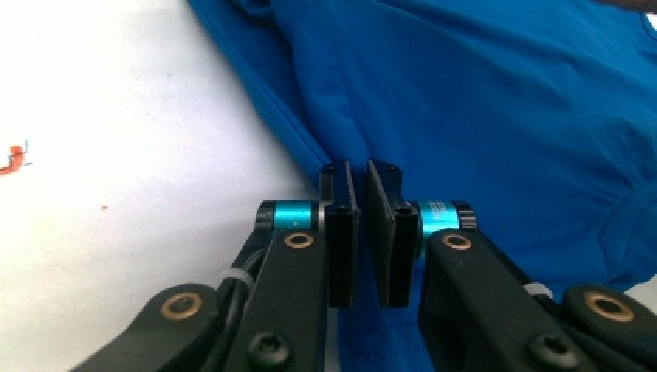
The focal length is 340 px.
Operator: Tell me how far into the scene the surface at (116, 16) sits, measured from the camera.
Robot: 13.5 centimetres
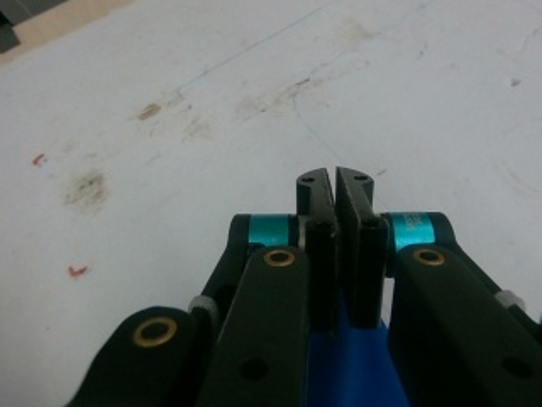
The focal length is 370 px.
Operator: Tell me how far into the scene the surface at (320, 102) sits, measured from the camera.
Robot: 23.0 centimetres
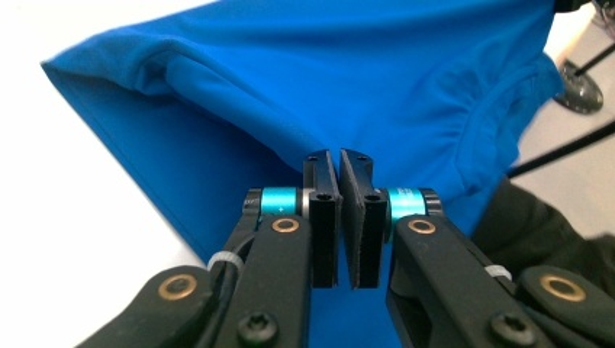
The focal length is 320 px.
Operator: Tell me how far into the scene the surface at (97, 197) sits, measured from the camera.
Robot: 14.0 centimetres
